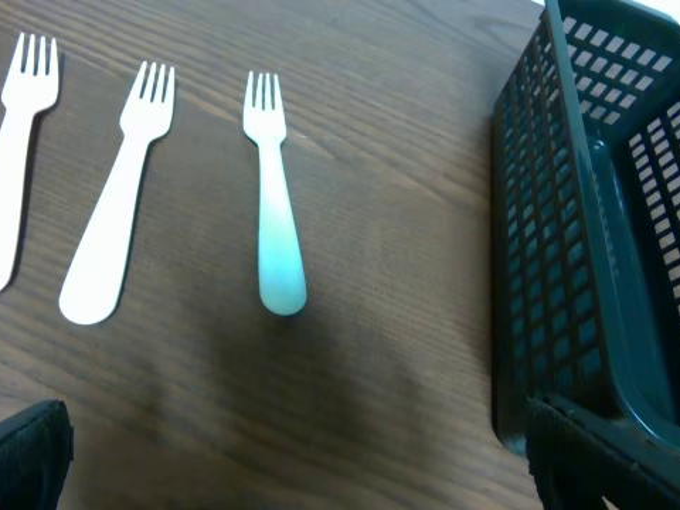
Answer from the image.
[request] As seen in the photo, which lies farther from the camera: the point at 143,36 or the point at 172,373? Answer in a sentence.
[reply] Between the point at 143,36 and the point at 172,373, the greater distance from the camera belongs to the point at 143,36.
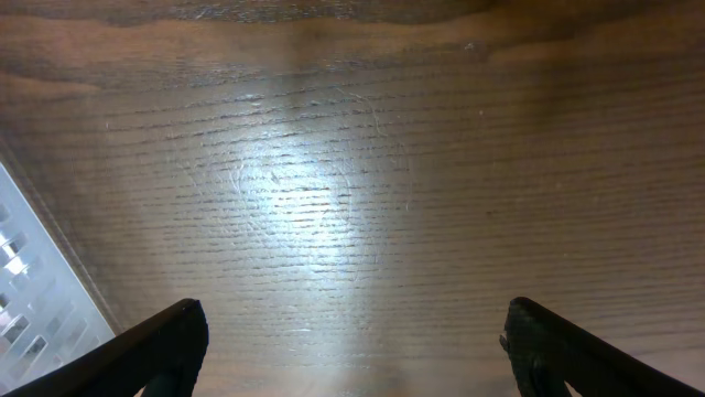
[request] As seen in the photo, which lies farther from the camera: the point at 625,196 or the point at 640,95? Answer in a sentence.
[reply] Between the point at 625,196 and the point at 640,95, the greater distance from the camera belongs to the point at 625,196.
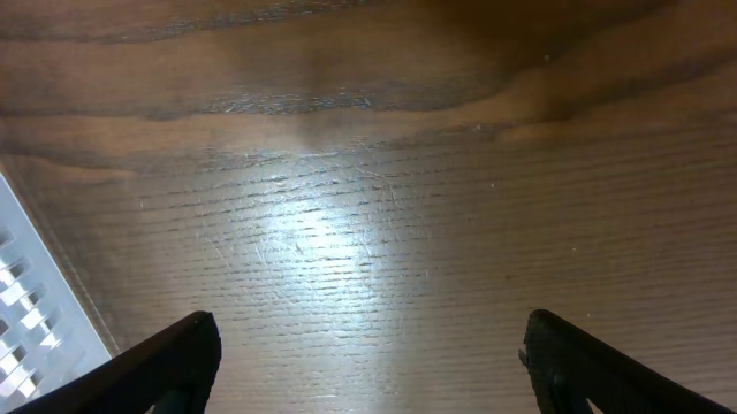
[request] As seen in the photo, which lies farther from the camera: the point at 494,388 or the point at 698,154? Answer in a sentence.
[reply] Between the point at 494,388 and the point at 698,154, the greater distance from the camera belongs to the point at 494,388.
